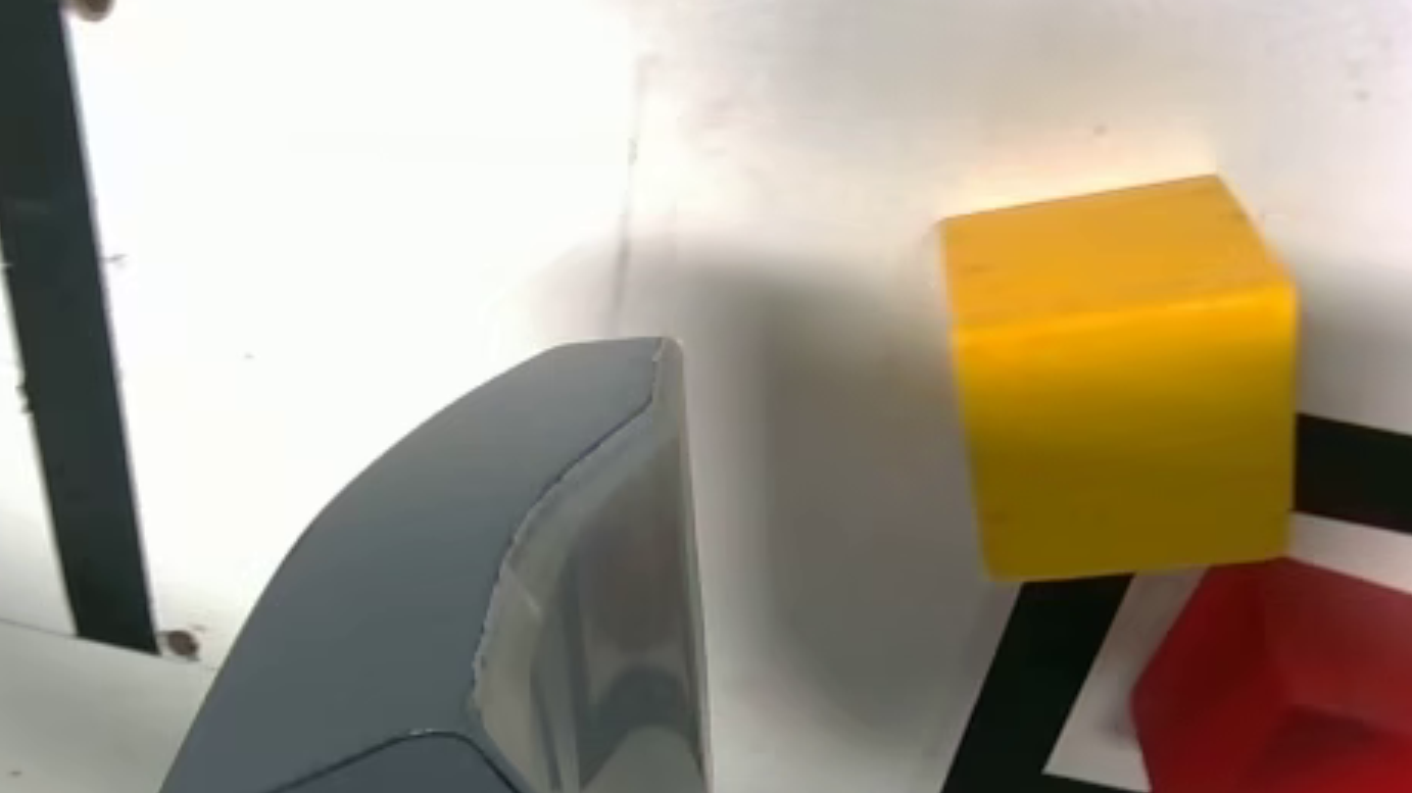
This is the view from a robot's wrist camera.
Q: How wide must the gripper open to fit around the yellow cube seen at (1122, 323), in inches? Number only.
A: 1.6
